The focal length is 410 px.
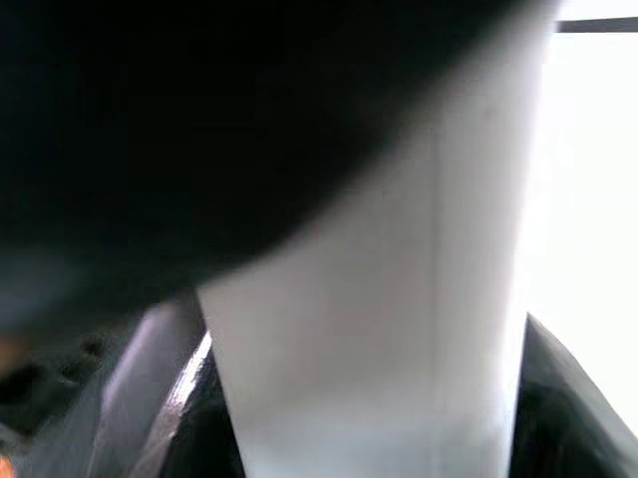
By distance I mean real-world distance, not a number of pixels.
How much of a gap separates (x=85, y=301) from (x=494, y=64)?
0.059 meters

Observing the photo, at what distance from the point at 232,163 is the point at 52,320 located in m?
0.041

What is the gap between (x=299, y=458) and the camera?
5.5cm

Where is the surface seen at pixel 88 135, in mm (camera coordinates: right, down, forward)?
(-25, -11, 43)

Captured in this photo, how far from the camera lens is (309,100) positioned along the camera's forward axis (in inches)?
1.52

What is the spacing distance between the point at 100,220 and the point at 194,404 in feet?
0.091

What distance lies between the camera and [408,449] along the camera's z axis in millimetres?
52

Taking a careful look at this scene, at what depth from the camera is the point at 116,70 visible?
0.134 feet

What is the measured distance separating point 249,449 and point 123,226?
0.036 meters

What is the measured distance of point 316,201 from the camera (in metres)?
0.043

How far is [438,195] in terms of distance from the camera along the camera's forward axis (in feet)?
0.138

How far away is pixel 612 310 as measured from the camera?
0.218 m

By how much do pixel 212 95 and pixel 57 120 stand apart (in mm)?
16

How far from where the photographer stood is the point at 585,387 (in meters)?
0.055

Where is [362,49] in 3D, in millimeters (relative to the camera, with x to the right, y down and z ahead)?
(5, -23, 49)

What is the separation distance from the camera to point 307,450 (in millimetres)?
54

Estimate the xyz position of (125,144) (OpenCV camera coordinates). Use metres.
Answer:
(-0.021, -0.010, 0.043)
